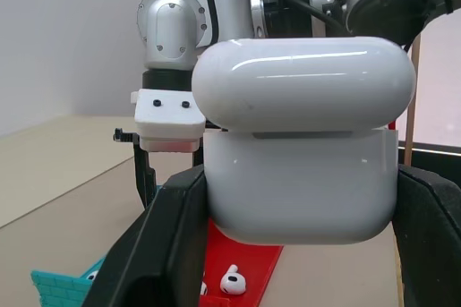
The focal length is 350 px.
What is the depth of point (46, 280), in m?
0.224
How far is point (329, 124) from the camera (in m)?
0.080
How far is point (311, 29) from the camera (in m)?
0.305
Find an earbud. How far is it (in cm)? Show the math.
Pixel: (233, 282)
Edges: (221, 280), (244, 280)
Apparent size = 244 - 221 = 23 px
Physical size: about 1.6 cm
Depth = focal length * physical size / apparent size = 350 * 1.6 / 23 = 24.3 cm
